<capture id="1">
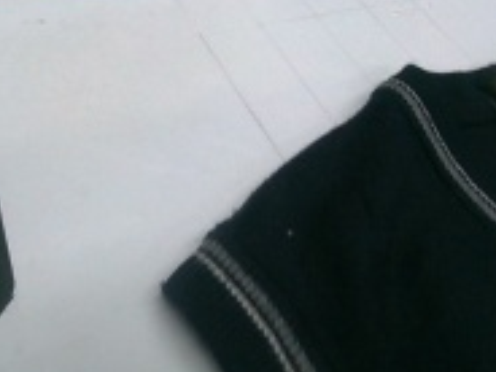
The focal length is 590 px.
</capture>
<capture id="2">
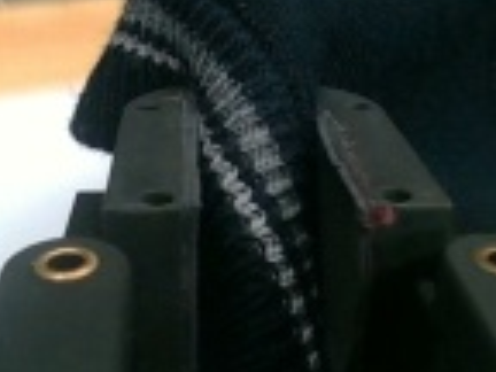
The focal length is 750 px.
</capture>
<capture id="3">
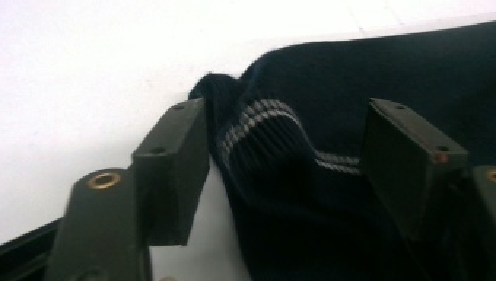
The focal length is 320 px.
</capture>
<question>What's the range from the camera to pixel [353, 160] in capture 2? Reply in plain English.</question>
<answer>The camera sees pixel [353, 160] in capture 2 at a depth of 9.8 centimeters.</answer>
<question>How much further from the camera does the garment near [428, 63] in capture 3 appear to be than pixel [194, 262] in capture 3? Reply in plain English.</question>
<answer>How much farther the garment near [428, 63] in capture 3 is than pixel [194, 262] in capture 3 from the camera: 4.7 centimeters.</answer>
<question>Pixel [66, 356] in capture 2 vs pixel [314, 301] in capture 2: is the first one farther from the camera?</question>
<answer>no</answer>
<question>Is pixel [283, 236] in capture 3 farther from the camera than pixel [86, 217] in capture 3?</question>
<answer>yes</answer>
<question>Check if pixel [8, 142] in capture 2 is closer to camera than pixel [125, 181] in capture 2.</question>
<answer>no</answer>
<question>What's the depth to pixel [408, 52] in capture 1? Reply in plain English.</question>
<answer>In camera coordinates, pixel [408, 52] in capture 1 has a depth of 28.0 centimeters.</answer>
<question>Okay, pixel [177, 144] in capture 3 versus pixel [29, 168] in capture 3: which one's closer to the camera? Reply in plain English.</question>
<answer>Looking at pixel [177, 144] in capture 3 and pixel [29, 168] in capture 3, what sits nearer the lens is pixel [177, 144] in capture 3.</answer>
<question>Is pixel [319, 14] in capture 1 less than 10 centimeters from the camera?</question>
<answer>no</answer>
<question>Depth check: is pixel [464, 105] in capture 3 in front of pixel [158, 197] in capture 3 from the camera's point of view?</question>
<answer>no</answer>
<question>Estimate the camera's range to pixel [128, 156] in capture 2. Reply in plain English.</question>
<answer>Looking through the camera, pixel [128, 156] in capture 2 is about 9.6 centimeters away.</answer>
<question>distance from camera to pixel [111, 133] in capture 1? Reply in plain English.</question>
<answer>The photo places pixel [111, 133] in capture 1 at a depth of 21.8 centimeters.</answer>
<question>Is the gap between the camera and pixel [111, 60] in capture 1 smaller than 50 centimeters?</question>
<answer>yes</answer>
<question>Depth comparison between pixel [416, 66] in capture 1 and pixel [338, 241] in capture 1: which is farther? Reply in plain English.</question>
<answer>For pixel [416, 66] in capture 1 versus pixel [338, 241] in capture 1, the deeper object is pixel [416, 66] in capture 1.</answer>
